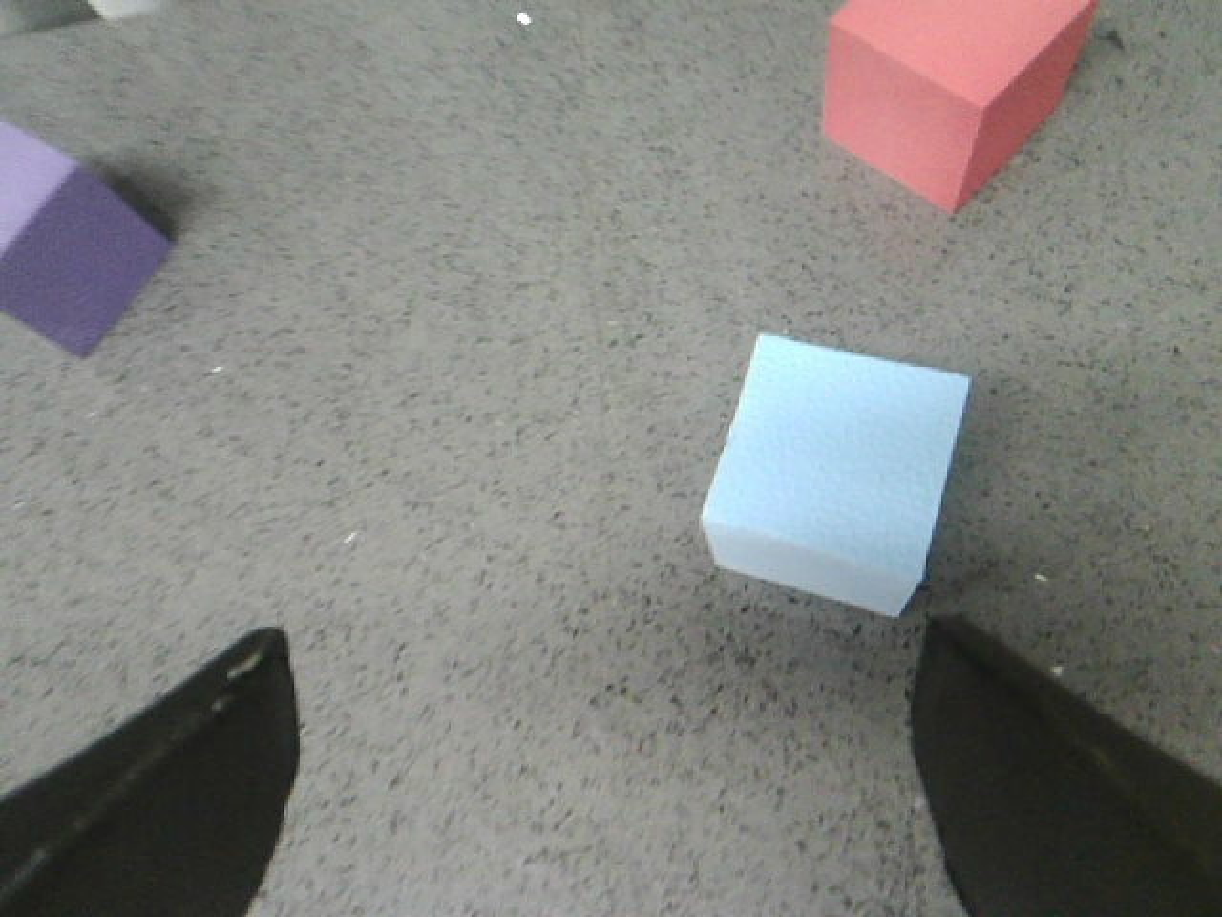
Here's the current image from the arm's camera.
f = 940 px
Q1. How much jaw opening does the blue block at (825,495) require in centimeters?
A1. 6cm

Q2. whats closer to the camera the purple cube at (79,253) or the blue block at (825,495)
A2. the blue block

